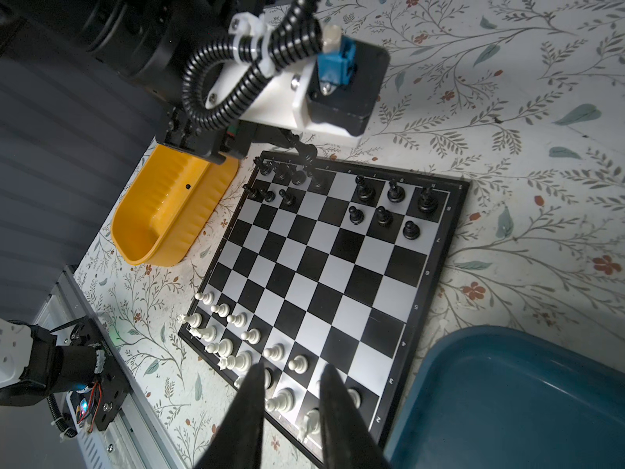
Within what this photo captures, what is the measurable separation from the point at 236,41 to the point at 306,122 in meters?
0.046

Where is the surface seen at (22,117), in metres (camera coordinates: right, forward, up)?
(-0.560, 0.459, 0.212)

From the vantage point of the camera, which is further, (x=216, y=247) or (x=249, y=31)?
(x=216, y=247)

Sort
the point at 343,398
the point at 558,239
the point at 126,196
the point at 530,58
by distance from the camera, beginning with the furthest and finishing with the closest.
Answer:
the point at 126,196
the point at 530,58
the point at 558,239
the point at 343,398

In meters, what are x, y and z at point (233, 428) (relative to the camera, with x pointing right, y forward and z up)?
(-0.020, 0.064, -0.045)

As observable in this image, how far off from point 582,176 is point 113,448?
62.4 cm

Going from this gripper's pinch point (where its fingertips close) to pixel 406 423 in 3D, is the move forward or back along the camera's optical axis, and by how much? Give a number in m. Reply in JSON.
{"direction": "forward", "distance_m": 0.095}

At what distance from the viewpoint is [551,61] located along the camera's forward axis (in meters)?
0.287

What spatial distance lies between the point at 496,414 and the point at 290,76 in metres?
0.267

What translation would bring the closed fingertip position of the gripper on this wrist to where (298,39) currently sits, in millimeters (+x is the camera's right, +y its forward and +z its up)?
(3, 1, 116)

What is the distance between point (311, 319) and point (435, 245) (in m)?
0.144

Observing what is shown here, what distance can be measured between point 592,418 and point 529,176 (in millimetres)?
182

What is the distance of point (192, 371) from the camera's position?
34.8 cm

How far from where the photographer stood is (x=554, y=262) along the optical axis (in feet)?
0.772

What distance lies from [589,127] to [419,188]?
0.487ft

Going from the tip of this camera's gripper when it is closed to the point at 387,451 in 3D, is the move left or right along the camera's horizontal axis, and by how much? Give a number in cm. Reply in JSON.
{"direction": "right", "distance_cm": 5.8}

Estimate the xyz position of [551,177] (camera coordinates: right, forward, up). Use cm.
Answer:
(21.6, 25.5, 4.9)

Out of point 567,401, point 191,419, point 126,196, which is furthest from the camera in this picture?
point 126,196

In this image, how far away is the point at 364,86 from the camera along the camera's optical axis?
11.7 centimetres

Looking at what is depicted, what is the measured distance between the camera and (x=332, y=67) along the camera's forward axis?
0.107 m

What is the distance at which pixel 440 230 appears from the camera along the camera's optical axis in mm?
264

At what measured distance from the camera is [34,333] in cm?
32.7

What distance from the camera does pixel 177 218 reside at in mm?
375

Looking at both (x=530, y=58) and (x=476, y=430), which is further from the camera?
(x=530, y=58)

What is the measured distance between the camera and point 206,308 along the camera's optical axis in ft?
1.154

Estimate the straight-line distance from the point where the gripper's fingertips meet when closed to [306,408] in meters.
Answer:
0.199
